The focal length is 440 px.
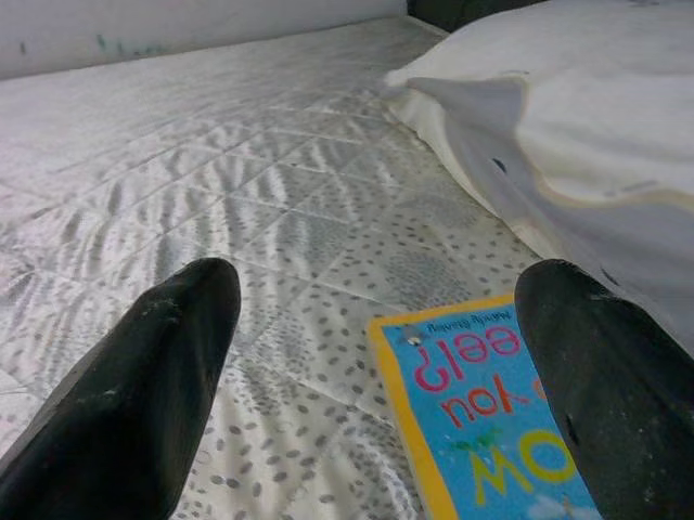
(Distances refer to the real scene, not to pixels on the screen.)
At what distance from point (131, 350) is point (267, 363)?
0.28 metres

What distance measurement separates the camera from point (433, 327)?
1.116ft

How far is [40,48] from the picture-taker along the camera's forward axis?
3.584 ft

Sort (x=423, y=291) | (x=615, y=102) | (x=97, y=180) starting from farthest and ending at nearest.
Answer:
(x=97, y=180) > (x=423, y=291) > (x=615, y=102)

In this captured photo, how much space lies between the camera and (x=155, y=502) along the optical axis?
0.216 ft

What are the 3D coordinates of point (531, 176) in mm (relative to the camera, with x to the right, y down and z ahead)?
(148, -68, 359)

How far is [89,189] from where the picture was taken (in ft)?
1.92

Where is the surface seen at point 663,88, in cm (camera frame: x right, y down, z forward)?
(21.2, -11.6, 29.9)

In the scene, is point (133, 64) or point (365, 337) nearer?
point (365, 337)

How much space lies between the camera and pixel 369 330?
1.128 feet

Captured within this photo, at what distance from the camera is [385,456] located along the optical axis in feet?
0.89

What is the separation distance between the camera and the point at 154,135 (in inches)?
27.91

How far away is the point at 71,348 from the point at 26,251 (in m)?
0.19

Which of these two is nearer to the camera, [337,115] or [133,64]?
[337,115]

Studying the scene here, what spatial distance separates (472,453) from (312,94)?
0.69 metres

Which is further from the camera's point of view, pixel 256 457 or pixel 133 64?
pixel 133 64

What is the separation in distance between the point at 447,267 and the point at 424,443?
0.18 meters

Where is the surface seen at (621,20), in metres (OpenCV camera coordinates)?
(0.232, -0.205, 0.376)

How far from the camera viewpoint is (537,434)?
26.6 centimetres

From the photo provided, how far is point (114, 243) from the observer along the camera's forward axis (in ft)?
1.56

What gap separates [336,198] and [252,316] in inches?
7.55

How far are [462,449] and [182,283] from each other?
23.3 centimetres

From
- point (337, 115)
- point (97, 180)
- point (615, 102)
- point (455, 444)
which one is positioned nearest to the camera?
point (455, 444)
